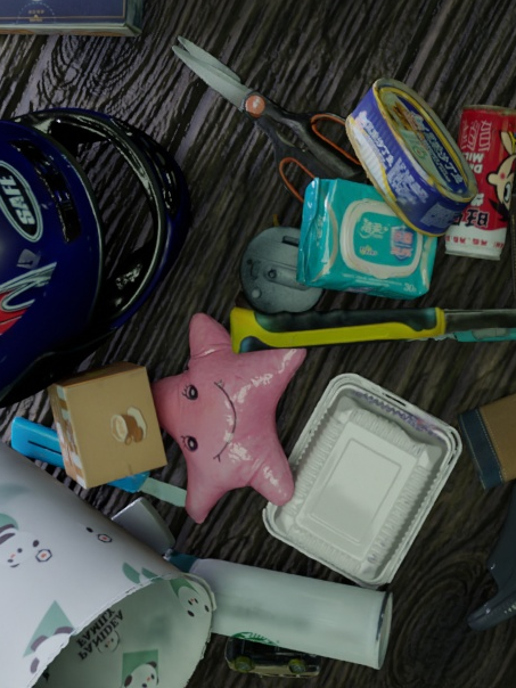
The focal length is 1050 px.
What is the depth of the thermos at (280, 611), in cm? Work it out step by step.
Opposite edges: (168, 558), (392, 605)
Physical span across the view ≈ 20.9 cm
Span in the image = √((392 − 168)² + (605 − 558)²) = 229 px
Depth = focal length × physical span / span in the image = 1050 × 20.9 / 229 = 95.8 cm
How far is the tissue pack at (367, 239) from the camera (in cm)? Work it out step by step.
Opposite edges: (299, 230), (437, 249)
Physical span across the view ≈ 12.2 cm
Span in the image = √((437 − 299)² + (249 − 230)²) = 139 px
Depth = focal length × physical span / span in the image = 1050 × 12.2 / 139 = 92.2 cm
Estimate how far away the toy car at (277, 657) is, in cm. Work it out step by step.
Opposite edges: (224, 652), (320, 671)
Physical span across the view ≈ 9.1 cm
Span in the image = √((320 − 224)² + (671 − 652)²) = 98 px
Depth = focal length × physical span / span in the image = 1050 × 9.1 / 98 = 97.5 cm
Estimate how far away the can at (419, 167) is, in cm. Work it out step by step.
Opposite edges: (364, 95), (458, 220)
Physical span across the view ≈ 13.7 cm
Span in the image = √((458 − 364)² + (220 − 95)²) = 156 px
Depth = focal length × physical span / span in the image = 1050 × 13.7 / 156 = 92.2 cm
